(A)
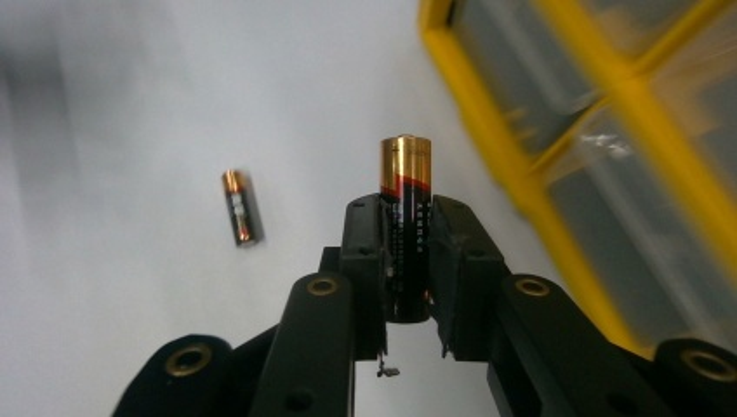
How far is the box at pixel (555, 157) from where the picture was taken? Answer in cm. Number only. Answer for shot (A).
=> 19.8
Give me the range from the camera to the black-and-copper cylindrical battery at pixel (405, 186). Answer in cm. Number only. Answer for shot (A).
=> 10.0
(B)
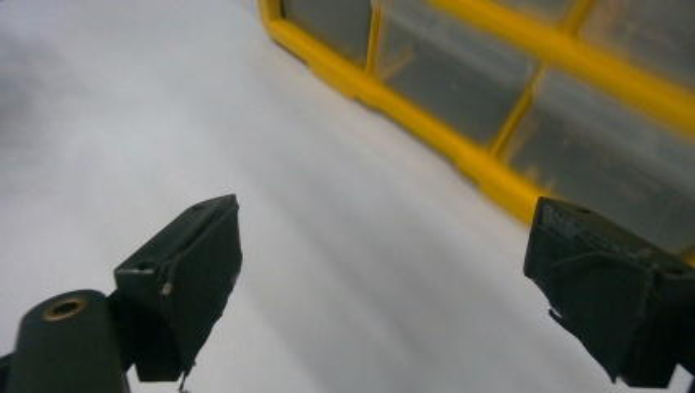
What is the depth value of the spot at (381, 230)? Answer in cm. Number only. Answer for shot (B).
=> 25.0
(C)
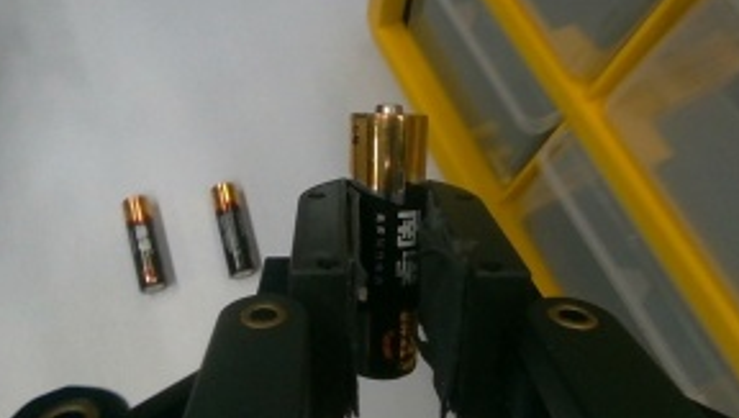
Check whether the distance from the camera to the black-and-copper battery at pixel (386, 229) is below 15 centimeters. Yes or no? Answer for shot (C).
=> yes
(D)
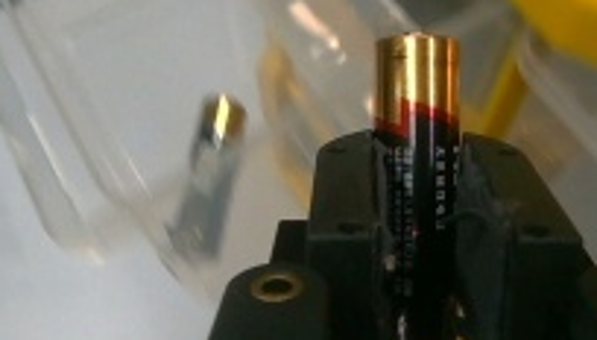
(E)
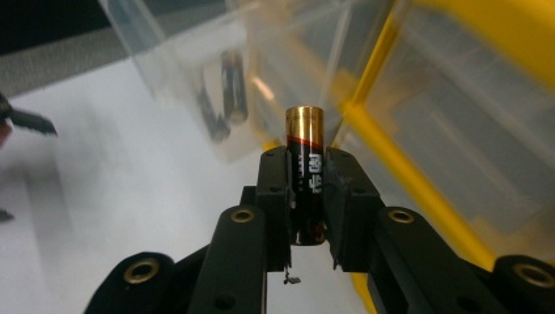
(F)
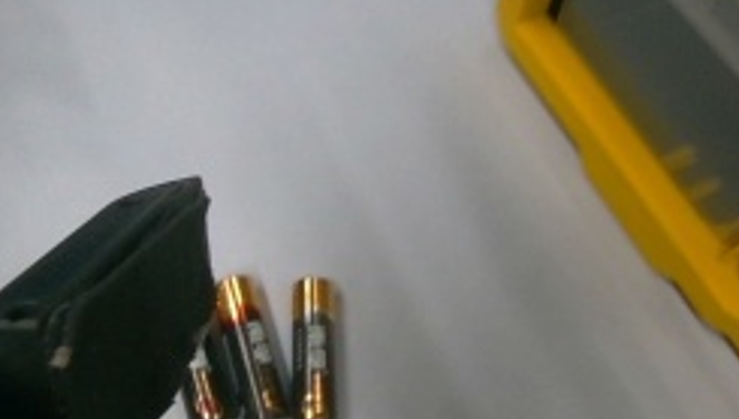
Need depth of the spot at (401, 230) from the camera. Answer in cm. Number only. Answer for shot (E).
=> 6.3
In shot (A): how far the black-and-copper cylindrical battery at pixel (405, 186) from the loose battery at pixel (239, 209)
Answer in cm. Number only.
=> 16.5
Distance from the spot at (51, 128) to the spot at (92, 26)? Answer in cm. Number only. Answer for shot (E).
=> 113.3
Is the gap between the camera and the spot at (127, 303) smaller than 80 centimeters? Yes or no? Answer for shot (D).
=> yes
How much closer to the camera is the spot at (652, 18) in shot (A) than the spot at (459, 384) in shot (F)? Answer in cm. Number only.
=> 10.1
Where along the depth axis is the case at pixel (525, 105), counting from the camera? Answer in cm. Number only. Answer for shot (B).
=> 21.0
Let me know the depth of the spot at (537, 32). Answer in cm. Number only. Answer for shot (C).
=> 20.8
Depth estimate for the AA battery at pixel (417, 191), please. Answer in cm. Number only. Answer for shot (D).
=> 10.0
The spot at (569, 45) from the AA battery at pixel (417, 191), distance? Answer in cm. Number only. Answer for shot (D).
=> 4.3
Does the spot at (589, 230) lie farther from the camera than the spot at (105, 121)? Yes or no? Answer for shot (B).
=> no
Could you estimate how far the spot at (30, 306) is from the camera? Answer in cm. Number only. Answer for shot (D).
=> 40.8
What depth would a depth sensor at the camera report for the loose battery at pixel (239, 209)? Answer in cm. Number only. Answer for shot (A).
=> 23.7
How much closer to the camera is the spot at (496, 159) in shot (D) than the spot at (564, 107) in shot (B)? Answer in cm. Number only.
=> 10.2
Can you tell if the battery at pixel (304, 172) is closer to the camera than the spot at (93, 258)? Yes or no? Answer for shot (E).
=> yes
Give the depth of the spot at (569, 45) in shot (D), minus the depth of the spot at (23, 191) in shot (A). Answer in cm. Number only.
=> -14.2
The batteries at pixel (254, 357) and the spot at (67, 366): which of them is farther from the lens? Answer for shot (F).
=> batteries at pixel (254, 357)
